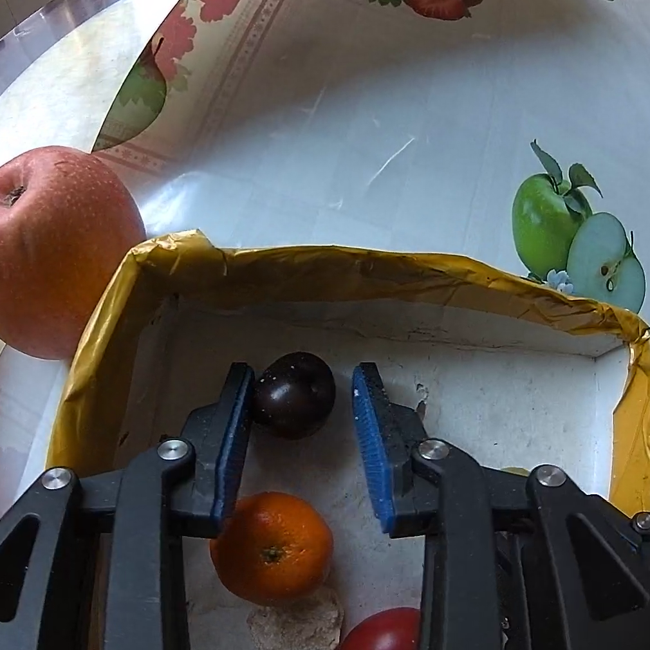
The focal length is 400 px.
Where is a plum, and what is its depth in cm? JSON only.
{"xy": [293, 394], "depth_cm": 10.6}
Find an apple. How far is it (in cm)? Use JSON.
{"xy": [48, 248], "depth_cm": 9.1}
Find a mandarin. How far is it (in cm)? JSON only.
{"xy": [271, 546], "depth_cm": 8.5}
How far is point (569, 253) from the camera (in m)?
0.151
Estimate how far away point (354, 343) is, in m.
0.133
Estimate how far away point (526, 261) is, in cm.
15.1
